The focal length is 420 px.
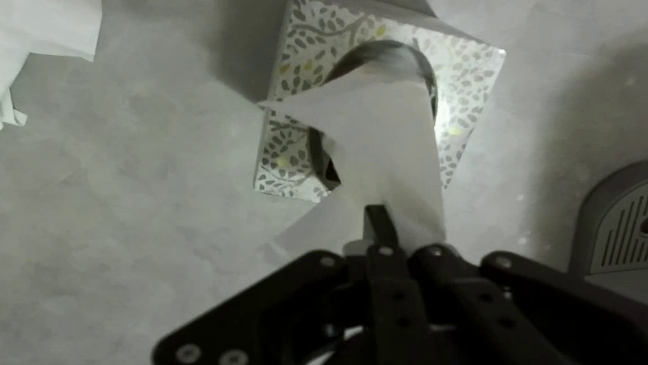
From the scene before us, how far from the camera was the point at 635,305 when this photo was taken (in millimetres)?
104

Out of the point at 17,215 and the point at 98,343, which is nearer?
the point at 17,215

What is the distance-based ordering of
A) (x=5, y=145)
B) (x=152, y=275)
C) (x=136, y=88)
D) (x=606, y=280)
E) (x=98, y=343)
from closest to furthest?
(x=136, y=88) → (x=5, y=145) → (x=606, y=280) → (x=152, y=275) → (x=98, y=343)

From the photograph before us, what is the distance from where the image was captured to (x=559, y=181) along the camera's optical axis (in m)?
0.40

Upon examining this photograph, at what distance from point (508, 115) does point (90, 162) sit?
1.253 feet

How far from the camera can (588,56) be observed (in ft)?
1.12

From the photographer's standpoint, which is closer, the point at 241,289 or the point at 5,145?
the point at 5,145

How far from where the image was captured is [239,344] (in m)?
0.09

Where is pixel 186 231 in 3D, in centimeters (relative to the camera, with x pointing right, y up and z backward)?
(-14.1, -5.0, -42.2)

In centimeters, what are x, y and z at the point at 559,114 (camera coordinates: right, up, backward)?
(20.2, 5.8, -36.5)

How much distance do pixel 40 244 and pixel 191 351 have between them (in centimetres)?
44.1

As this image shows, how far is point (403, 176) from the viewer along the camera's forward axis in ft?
0.52

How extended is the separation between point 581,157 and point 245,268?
34.2 cm

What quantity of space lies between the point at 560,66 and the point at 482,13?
81 millimetres

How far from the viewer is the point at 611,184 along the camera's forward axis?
1.255 ft

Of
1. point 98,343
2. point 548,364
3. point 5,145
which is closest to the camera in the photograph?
point 548,364

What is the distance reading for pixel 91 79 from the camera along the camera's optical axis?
1.148 ft

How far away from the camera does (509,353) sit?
3.10 inches

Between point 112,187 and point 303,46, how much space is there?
0.28 metres

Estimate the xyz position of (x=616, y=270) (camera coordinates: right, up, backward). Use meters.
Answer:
(0.280, -0.084, -0.407)

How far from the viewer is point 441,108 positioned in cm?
23.0

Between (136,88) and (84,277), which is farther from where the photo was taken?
(84,277)

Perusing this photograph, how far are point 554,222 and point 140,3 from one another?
0.42 m
